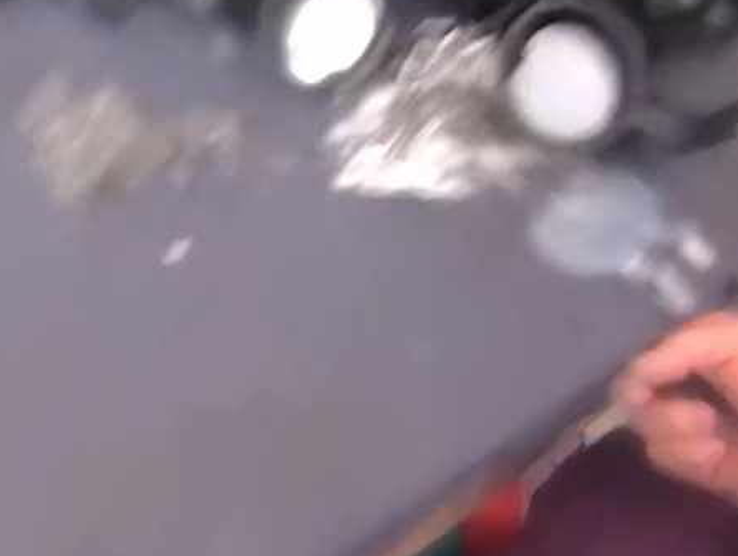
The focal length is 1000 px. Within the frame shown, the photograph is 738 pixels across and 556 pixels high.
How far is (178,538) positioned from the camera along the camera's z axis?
0.392 metres

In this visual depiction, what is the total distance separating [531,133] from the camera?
531 millimetres

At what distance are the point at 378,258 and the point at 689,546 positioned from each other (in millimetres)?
206

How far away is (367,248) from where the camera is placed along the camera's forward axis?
1.556 ft

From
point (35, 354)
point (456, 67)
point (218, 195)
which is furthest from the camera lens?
point (456, 67)

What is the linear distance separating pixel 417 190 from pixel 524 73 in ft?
0.266

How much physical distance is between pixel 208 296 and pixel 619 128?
229mm

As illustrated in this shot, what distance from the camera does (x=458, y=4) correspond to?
0.554 meters

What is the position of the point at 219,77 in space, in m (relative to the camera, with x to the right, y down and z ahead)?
(-0.083, -0.111, 0.562)

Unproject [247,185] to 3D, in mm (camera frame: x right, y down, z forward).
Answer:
(-58, -45, 485)

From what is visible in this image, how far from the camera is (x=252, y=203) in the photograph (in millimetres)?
478

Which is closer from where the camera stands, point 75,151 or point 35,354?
point 35,354

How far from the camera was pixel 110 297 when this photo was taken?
0.447m

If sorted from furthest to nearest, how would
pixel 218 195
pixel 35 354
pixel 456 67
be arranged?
pixel 456 67 → pixel 218 195 → pixel 35 354

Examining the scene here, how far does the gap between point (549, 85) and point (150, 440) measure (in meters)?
0.269

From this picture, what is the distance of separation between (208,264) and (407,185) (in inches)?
5.00

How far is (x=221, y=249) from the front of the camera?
18.30 inches

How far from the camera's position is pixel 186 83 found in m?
0.562

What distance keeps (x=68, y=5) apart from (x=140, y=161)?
0.442ft

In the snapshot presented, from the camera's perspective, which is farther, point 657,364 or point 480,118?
point 480,118

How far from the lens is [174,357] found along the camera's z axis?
0.432 meters

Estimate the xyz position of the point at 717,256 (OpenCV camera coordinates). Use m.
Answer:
(0.170, -0.011, 0.488)

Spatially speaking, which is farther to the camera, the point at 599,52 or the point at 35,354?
the point at 599,52
